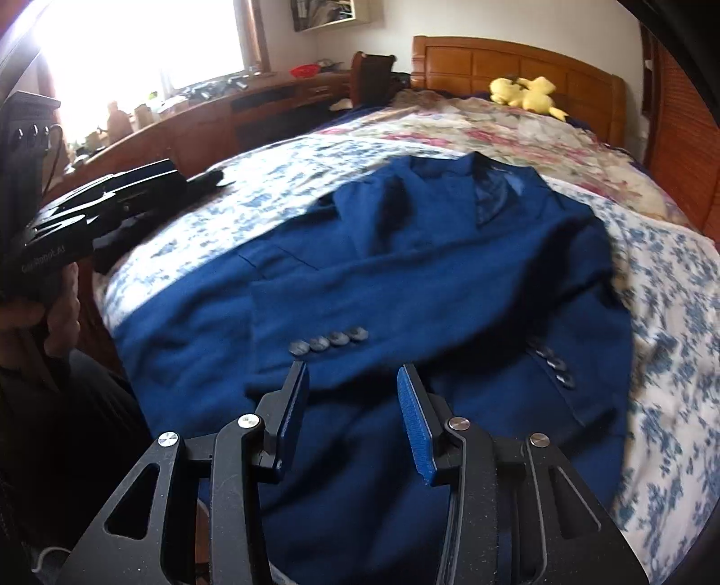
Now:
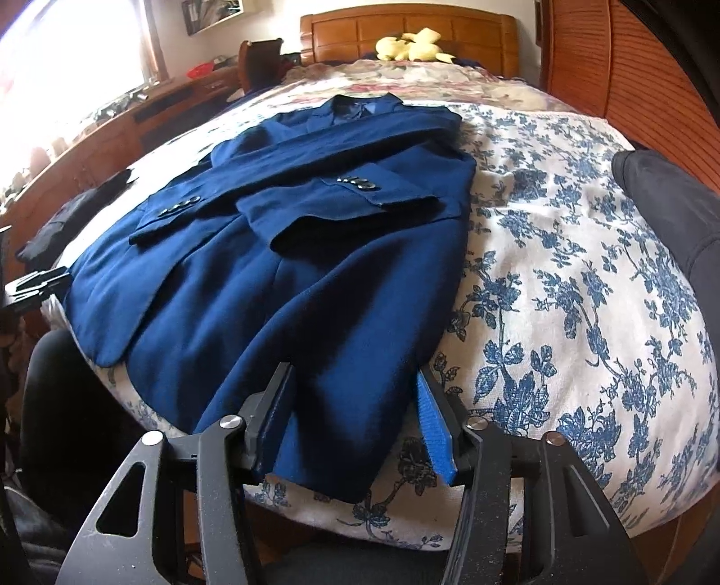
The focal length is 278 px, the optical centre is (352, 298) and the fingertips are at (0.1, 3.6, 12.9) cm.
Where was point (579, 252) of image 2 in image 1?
[677, 455]
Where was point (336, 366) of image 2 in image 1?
out of view
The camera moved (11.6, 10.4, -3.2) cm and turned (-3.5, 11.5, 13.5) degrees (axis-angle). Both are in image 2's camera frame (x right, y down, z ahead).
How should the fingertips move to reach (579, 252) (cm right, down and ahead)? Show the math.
In image 1: (677, 455)
Lens distortion: too large to triangulate
Estimated depth ≈ 17.0 cm
Right of the camera ≈ 18.8 cm
Down from the camera ≈ -3.8 cm
From the fingertips = (right, down, depth) − fingertips = (18.8, -3.8, 17.0) − (0.1, 3.6, 12.9) = (18.7, -7.4, 4.1) cm
Would the fingertips close on that exact spot? no
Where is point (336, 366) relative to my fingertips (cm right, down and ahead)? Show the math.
In image 1: out of view, so can't triangulate
Estimated depth ≈ 12.1 cm
Right of the camera = (x − centre x) × depth ÷ focal length = (336 − 352) × 12.1 ÷ 278 = -0.7 cm
Down from the camera = (y − centre y) × depth ÷ focal length = (366 − 298) × 12.1 ÷ 278 = 3.0 cm
From the fingertips = (right, down, depth) − fingertips = (-0.7, 3.0, 12.1) − (0.1, 3.6, 12.9) = (-0.8, -0.6, -0.8) cm
Would the fingertips close on that exact spot? yes
